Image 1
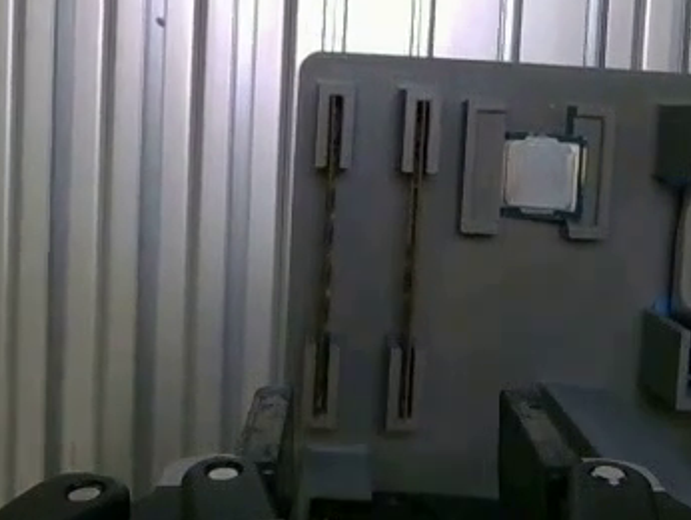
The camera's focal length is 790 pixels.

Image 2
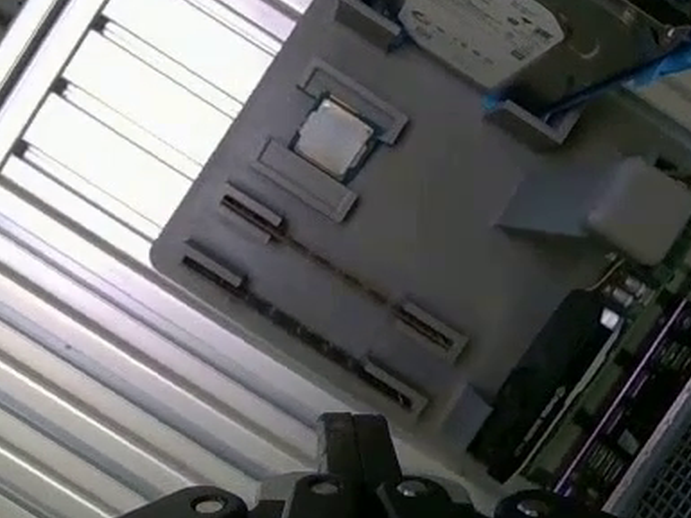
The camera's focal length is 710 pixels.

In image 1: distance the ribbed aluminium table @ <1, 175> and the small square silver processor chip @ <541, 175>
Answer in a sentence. distance from the ribbed aluminium table @ <1, 175> to the small square silver processor chip @ <541, 175> is roughly 237 mm
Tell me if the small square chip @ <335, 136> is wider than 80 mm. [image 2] No.
